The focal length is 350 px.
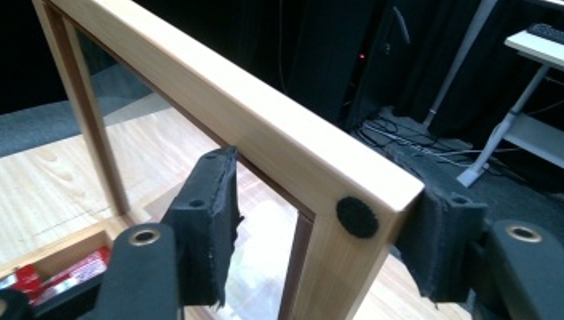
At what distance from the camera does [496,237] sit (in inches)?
2.54

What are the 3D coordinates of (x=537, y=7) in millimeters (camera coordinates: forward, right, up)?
(1444, 1086, 648)

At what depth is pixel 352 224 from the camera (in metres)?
0.08

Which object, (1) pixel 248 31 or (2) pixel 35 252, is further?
(1) pixel 248 31

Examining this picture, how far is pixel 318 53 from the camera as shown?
1.56 meters

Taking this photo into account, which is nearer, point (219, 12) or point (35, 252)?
point (35, 252)

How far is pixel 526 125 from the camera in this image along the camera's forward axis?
1582mm

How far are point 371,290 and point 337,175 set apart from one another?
14.73 inches

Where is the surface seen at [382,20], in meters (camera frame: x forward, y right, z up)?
(1.403, 0.413, 0.575)

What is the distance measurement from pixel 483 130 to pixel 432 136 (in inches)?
10.33

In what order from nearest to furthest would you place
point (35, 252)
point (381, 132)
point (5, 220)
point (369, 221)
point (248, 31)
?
1. point (369, 221)
2. point (35, 252)
3. point (5, 220)
4. point (248, 31)
5. point (381, 132)

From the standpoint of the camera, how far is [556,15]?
139.1 cm

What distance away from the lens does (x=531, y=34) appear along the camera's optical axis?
4.143ft

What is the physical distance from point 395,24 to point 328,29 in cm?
28.1

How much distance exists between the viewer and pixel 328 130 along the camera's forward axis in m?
0.09

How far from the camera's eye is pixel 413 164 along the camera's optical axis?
0.291 ft

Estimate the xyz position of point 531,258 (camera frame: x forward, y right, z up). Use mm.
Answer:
(59, 42, -17)

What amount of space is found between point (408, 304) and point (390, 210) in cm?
38.6

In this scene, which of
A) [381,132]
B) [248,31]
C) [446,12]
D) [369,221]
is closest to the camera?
[369,221]

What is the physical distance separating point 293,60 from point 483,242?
64.85 inches

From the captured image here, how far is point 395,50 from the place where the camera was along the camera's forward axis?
1662 millimetres

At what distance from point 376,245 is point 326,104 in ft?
5.38

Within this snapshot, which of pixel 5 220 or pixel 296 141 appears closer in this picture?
pixel 296 141
